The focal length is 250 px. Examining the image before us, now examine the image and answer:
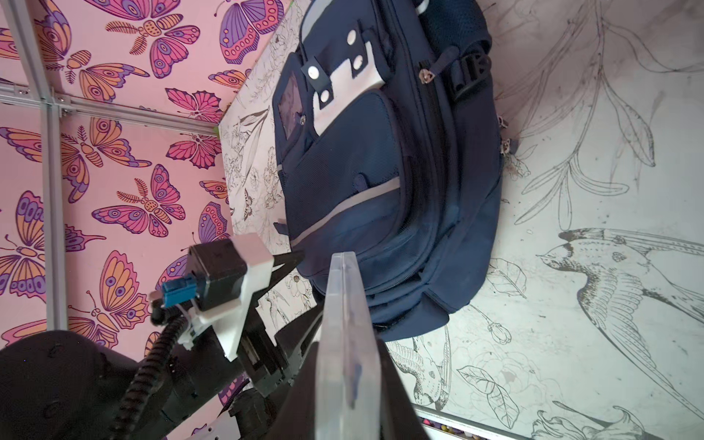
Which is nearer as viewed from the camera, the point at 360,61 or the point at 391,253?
the point at 391,253

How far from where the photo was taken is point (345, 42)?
0.983 ft

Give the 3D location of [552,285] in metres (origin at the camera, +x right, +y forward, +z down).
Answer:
(0.197, 0.235, 0.063)

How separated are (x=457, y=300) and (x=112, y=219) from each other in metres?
0.85

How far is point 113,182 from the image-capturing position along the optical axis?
0.68m

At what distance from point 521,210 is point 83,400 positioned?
1.128 feet

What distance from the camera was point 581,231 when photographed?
0.22 m

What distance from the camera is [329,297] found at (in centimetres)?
10.7

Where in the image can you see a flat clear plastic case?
(345, 297)

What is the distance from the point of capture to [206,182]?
33.55 inches

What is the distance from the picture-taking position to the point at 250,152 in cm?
68.3

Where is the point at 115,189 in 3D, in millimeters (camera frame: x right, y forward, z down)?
(-632, 683, -65)

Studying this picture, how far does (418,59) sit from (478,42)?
52 millimetres

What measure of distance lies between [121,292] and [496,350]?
0.83 metres

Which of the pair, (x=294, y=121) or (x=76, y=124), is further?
(x=76, y=124)

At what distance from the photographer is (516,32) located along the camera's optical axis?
24.6 centimetres

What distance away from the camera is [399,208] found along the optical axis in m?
0.21

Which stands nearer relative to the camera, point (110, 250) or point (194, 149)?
point (110, 250)
